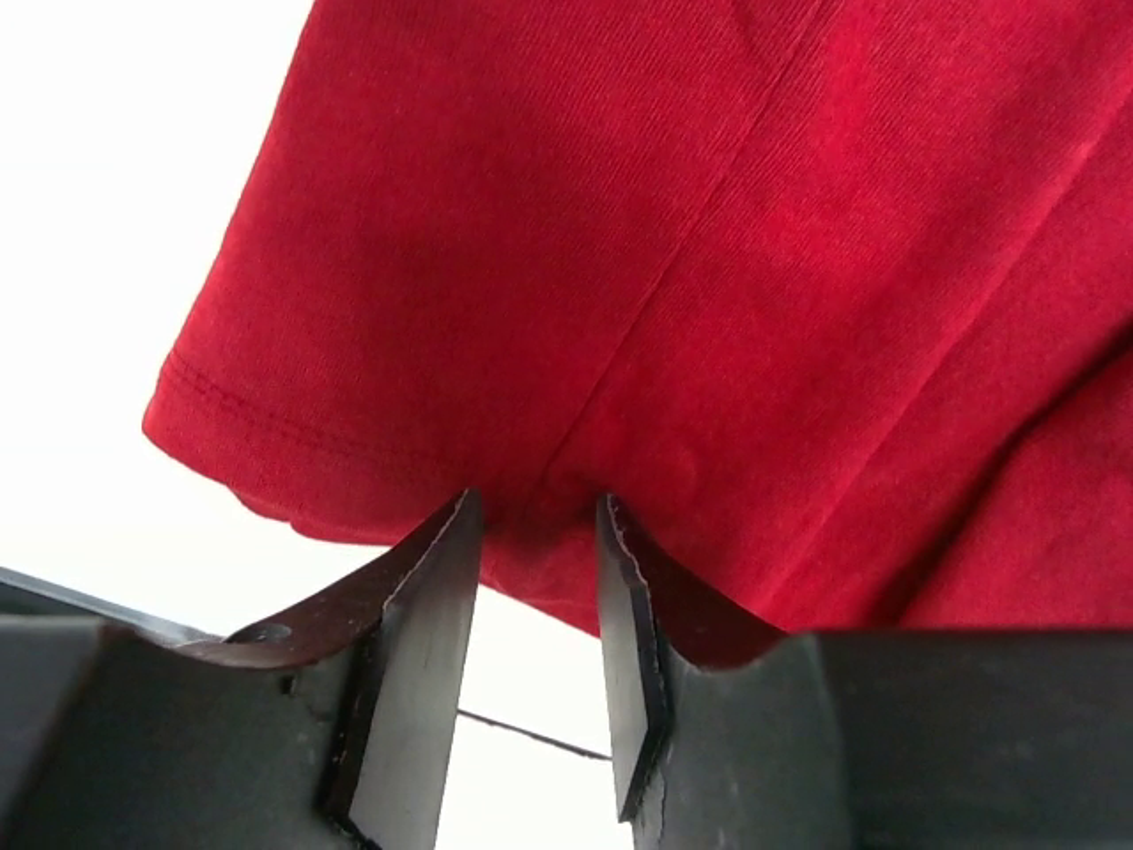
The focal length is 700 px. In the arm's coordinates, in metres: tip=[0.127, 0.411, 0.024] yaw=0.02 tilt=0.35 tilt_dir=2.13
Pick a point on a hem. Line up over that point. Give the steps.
Hem: pixel (266, 479)
Where the gripper would land: (537, 512)
Gap right in the picture ≈ -0.052 m
Gap up in the picture ≈ 0.013 m
Picture right, in the arm's axes = (cos(yaw), sin(yaw)) = (cos(0.02), sin(0.02)) = (1.000, 0.020)
Picture up, in the arm's axes = (-sin(yaw), cos(yaw)) = (-0.020, 1.000)
Move = gap right * picture right + gap up * picture up = -0.052 * (1.000, 0.020) + 0.013 * (-0.020, 1.000) = (-0.052, 0.012) m
Target = tip + move = (0.127, 0.411) + (-0.052, 0.012) = (0.075, 0.423) m
Distance to move = sqrt((-0.052)^2 + 0.012^2) = 0.053 m
Lined up already (within 0.02 m)? 0.053 >= 0.02, so no
